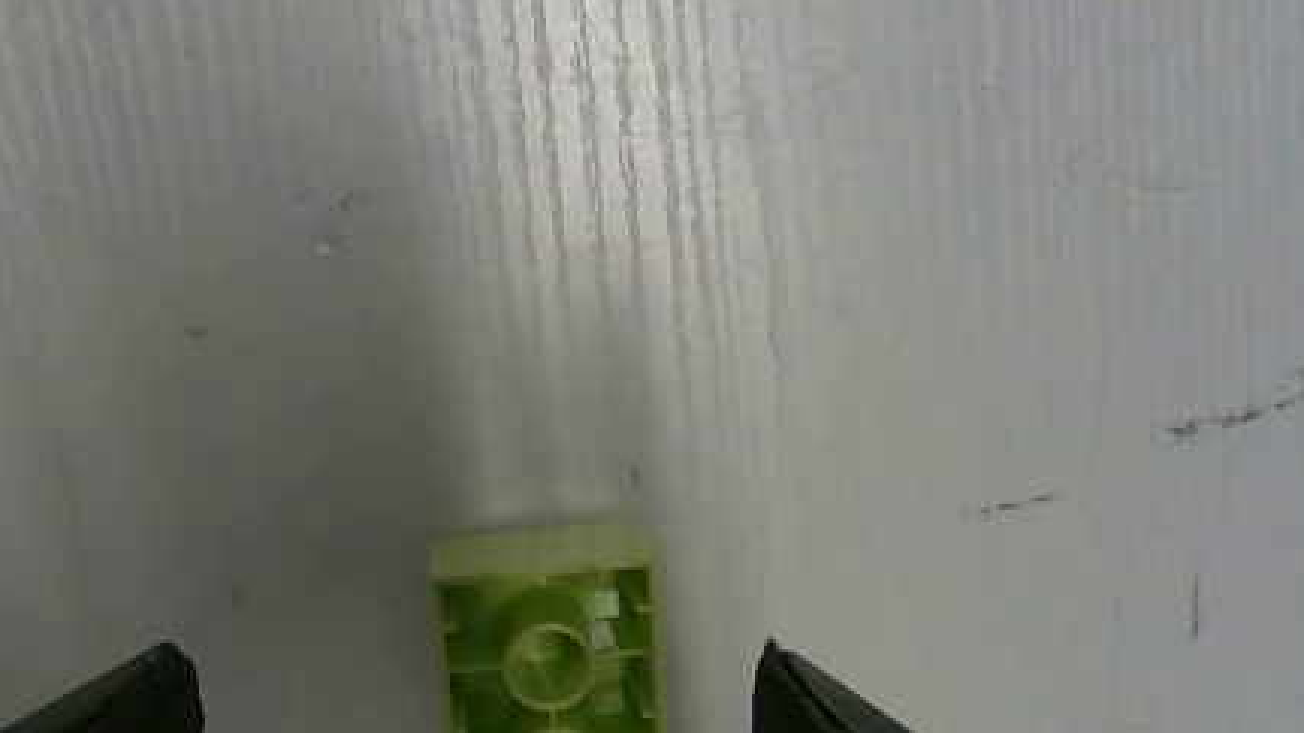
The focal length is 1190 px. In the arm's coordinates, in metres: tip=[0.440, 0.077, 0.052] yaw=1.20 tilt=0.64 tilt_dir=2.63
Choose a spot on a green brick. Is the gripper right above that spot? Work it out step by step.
Green brick: pixel (553, 637)
Spot straight below the gripper: (465, 630)
Gap right in the image: about 0.012 m
Gap up in the image: about -0.002 m
Image right, in the arm's axes = (cos(yaw), sin(yaw)) = (cos(1.20), sin(1.20)) = (0.362, 0.932)
Image up, in the arm's axes = (-sin(yaw), cos(yaw)) = (-0.932, 0.362)
Move = gap right * image right + gap up * image up = 0.012 * (0.362, 0.932) + (-0.002) * (-0.932, 0.362) = (0.006, 0.010) m
Target = tip + move = (0.440, 0.077) + (0.006, 0.010) = (0.446, 0.087) m
Length of the move = sqrt(0.006^2 + 0.010^2) = 0.012 m
Lined up (within 0.02 m)? 0.012 < 0.02, so yes
